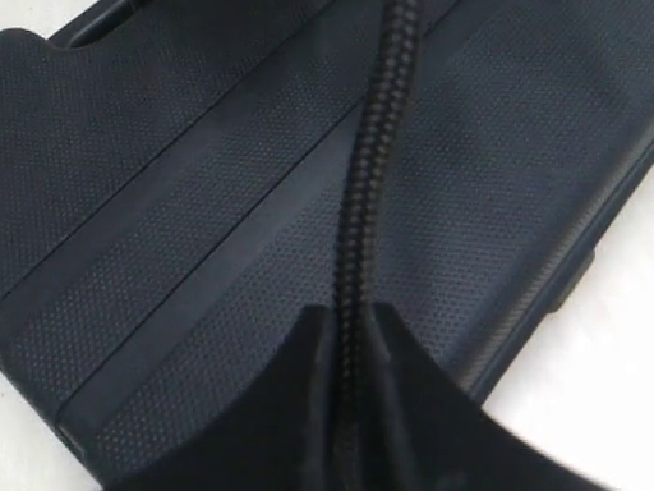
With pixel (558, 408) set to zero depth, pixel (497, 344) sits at -1.8 in.
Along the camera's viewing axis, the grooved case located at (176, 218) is 6.9 in out.
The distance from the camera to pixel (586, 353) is 8.3 in.
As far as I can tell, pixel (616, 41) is 7.4 in from the camera.
